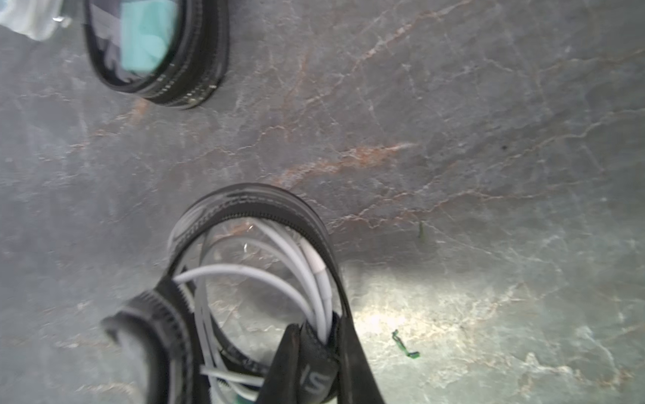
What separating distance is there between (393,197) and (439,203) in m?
0.022

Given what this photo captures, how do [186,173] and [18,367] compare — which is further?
[18,367]

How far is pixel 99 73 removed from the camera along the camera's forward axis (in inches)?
5.37

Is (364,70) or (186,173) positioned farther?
(186,173)

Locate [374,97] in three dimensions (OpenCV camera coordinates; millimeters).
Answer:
(28, -52, 134)

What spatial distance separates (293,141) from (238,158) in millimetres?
39

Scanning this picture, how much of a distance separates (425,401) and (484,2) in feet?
0.631

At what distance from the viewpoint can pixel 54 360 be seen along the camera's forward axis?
23.1 cm

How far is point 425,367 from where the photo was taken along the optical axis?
14.2 cm

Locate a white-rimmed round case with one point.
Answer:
[4, 7]

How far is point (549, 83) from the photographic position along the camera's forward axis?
0.376ft

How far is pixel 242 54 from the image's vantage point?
0.498 feet

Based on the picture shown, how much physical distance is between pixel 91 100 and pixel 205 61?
0.408 ft

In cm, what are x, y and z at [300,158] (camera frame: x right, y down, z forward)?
(-1.3, -2.4, 14.9)

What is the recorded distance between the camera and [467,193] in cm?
12.8

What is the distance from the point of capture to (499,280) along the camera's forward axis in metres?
0.128

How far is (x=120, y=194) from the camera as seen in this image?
0.190 m

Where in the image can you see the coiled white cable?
[265, 278]

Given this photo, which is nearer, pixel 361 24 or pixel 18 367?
pixel 361 24
